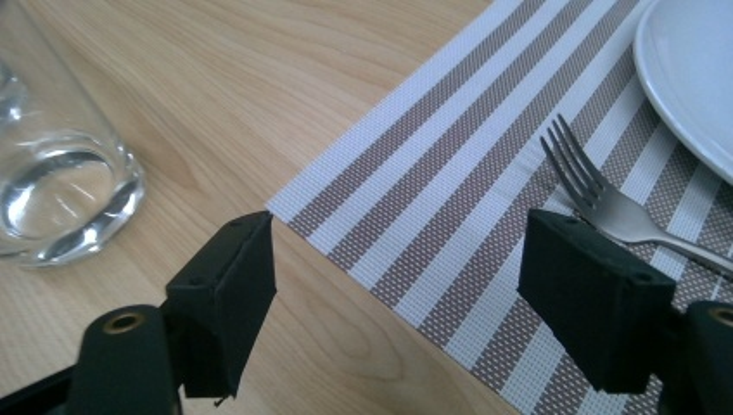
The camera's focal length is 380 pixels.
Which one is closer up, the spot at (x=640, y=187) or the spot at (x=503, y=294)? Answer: the spot at (x=503, y=294)
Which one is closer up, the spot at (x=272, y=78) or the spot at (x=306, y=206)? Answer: the spot at (x=306, y=206)
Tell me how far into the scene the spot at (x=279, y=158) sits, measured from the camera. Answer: 179 mm
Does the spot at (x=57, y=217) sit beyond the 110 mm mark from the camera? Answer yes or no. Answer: yes
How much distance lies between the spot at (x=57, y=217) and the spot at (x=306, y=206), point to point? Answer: 109 mm
